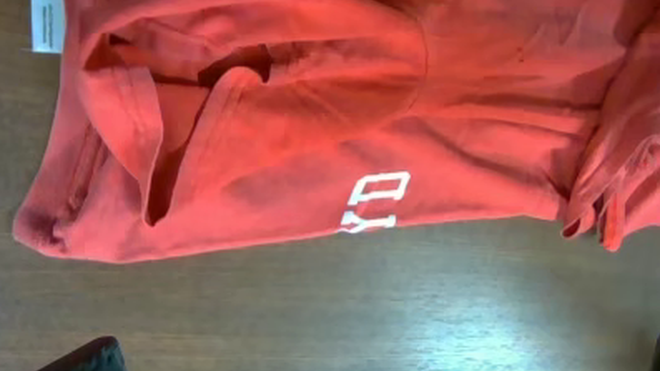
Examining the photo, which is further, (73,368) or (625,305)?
(625,305)

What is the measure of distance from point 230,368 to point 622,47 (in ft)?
1.19

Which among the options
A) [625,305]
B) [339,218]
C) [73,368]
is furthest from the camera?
[625,305]

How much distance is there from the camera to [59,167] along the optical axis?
11.44 inches

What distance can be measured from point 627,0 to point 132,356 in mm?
423

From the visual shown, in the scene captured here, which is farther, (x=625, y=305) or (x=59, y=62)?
(x=625, y=305)

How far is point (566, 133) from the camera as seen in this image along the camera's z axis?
378 millimetres

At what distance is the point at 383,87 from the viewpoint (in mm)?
333

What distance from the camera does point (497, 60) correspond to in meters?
0.35

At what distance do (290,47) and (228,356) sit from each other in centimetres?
18.8

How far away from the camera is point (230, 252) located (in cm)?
33.0

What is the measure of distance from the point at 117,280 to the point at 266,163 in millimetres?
104

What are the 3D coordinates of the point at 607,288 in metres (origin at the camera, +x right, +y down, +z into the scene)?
(0.234, 0.087, 0.431)

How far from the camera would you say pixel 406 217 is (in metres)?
0.36

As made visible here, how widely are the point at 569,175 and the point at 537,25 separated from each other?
11.3cm

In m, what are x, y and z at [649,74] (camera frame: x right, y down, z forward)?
(0.242, -0.084, 0.381)

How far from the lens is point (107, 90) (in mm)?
254

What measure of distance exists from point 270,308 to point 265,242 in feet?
0.14

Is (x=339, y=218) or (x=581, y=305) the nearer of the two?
(x=339, y=218)

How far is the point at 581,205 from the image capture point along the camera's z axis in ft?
1.26

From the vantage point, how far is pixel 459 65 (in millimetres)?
346

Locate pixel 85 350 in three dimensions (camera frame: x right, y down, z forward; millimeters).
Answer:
(-39, 27, 92)

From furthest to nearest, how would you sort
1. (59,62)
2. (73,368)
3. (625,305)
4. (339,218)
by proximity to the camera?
1. (625,305)
2. (339,218)
3. (59,62)
4. (73,368)
